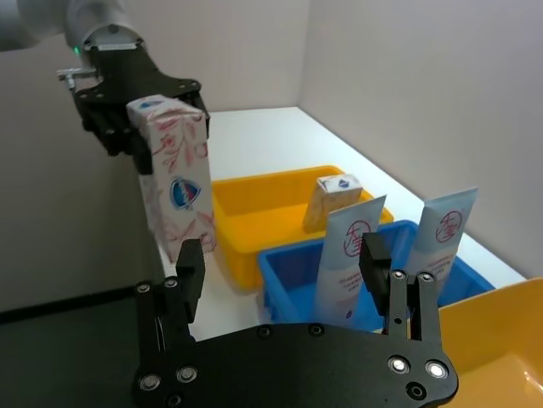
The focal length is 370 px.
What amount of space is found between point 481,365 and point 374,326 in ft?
0.39

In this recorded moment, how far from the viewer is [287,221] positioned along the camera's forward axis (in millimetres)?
627

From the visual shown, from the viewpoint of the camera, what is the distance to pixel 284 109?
1115mm

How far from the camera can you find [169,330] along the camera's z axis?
0.14m

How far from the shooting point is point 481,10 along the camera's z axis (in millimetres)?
548

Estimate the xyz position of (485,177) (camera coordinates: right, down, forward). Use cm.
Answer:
(34.5, -4.2, 59.1)

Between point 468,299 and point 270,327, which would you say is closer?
point 270,327

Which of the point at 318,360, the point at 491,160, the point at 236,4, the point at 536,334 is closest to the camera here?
the point at 318,360

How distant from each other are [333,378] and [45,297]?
56.44 inches

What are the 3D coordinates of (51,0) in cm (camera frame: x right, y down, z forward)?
(-24.0, -22.2, 39.7)

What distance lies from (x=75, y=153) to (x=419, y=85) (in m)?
0.88

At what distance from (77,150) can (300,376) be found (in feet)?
3.50

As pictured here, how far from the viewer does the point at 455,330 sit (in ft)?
1.10

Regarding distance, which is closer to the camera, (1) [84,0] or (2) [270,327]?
(2) [270,327]

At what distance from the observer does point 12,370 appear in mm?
1128

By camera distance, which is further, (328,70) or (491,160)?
(328,70)

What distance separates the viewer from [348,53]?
857 mm

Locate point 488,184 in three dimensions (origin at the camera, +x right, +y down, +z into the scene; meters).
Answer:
(0.348, -0.032, 0.587)

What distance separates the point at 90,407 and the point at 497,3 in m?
1.32

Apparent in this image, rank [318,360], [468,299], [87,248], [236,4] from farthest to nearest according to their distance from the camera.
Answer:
[87,248]
[236,4]
[468,299]
[318,360]

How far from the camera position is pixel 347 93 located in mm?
889

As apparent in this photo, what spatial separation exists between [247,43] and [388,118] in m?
0.44

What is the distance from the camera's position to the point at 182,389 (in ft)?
0.35
